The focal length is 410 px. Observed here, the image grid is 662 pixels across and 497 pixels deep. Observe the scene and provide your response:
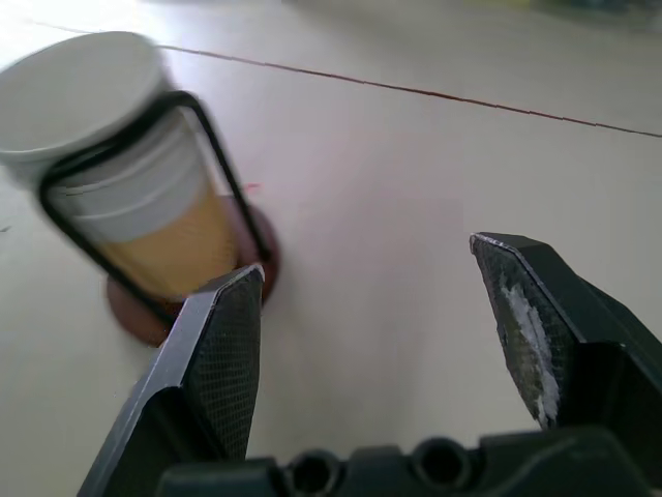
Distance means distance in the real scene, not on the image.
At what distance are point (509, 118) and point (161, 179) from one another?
0.840ft

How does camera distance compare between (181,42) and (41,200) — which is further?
(181,42)

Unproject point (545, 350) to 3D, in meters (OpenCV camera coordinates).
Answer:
(0.037, 0.017, 0.067)

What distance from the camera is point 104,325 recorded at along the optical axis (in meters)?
0.208

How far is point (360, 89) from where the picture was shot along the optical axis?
323 mm

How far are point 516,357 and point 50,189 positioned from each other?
0.142 metres

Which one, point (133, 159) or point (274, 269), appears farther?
point (274, 269)

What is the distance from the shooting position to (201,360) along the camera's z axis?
66 millimetres

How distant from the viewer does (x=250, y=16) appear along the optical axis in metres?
0.393

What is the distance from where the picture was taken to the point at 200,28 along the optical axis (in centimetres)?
38.3

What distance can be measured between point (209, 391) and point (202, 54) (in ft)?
1.184

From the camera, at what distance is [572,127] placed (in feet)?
0.959

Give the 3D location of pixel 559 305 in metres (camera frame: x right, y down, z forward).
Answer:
(0.037, 0.009, 0.064)

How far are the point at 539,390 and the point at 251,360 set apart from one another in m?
0.056

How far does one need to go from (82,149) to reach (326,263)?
0.137 metres

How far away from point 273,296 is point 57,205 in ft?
0.361

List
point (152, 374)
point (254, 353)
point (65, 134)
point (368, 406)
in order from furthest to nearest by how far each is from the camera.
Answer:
point (368, 406)
point (65, 134)
point (254, 353)
point (152, 374)

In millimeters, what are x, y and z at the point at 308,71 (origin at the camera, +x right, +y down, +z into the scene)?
(-14, -148, 341)

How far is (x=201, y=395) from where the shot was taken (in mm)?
65

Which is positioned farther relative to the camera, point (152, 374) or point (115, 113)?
point (115, 113)

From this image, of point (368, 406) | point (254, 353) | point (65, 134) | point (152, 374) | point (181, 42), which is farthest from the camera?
point (181, 42)

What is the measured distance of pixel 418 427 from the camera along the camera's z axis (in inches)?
6.94

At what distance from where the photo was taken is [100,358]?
0.199m
